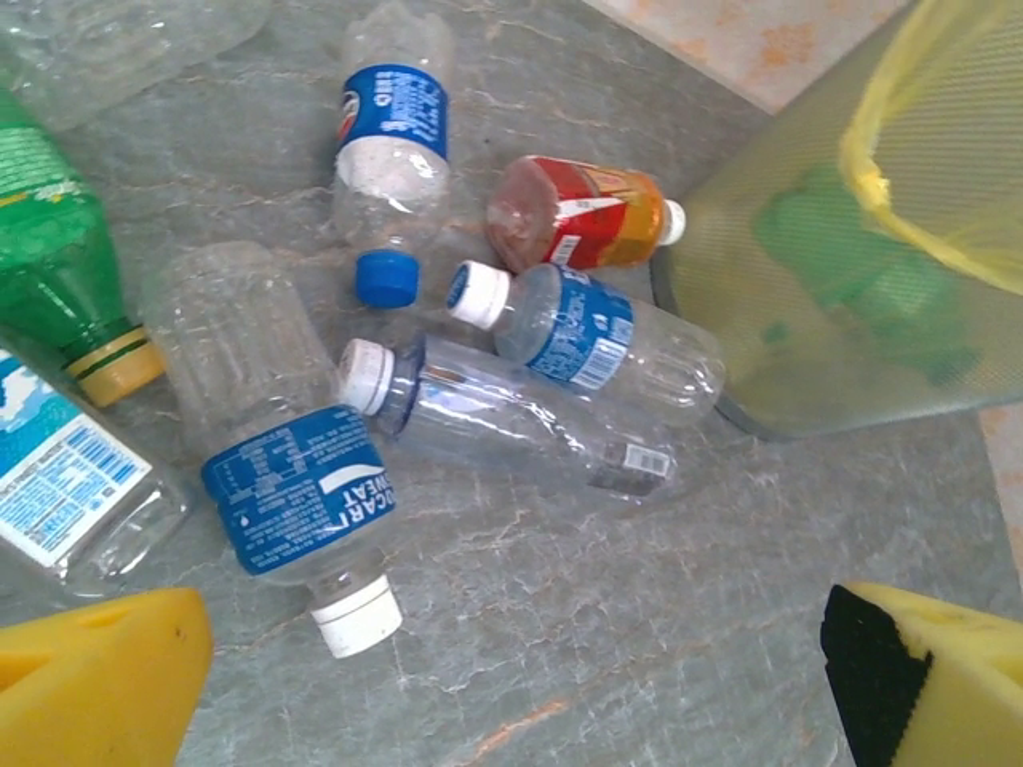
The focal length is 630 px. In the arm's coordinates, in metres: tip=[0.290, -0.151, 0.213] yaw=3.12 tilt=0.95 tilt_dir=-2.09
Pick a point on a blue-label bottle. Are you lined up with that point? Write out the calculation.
Blue-label bottle: pixel (296, 488)
Where the gripper would land if lowered vertically: (244, 617)
Offset right in the image ≈ 0.001 m
Offset up in the image ≈ 0.042 m
Image right, in the arm's axes = (cos(yaw), sin(yaw)) = (cos(3.12), sin(3.12)) = (-1.000, 0.022)
Image up, in the arm's axes = (-sin(yaw), cos(yaw)) = (-0.022, -1.000)
Move = offset right * image right + offset up * image up = 0.001 * (-1.000, 0.022) + 0.042 * (-0.022, -1.000) = (-0.002, -0.042) m
Target = tip + move = (0.290, -0.151) + (-0.002, -0.042) = (0.288, -0.193) m
Distance to move = sqrt((-0.002)^2 + (-0.042)^2) = 0.042 m
Lined up (within 0.02 m)? 0.042 >= 0.02, so no
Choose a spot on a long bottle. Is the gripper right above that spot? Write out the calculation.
Long bottle: pixel (512, 419)
Where the gripper would land if lowered vertically: (244, 617)
Offset right in the image ≈ 0.096 m
Offset up in the image ≈ 0.084 m
Image right, in the arm's axes = (cos(yaw), sin(yaw)) = (cos(3.12), sin(3.12)) = (-1.000, 0.022)
Image up, in the arm's axes = (-sin(yaw), cos(yaw)) = (-0.022, -1.000)
Move = offset right * image right + offset up * image up = 0.096 * (-1.000, 0.022) + 0.084 * (-0.022, -1.000) = (-0.098, -0.082) m
Target = tip + move = (0.290, -0.151) + (-0.098, -0.082) = (0.192, -0.233) m
Distance to move = sqrt((-0.098)^2 + (-0.082)^2) = 0.128 m
Lined up (within 0.02 m)? 0.128 >= 0.02, so no
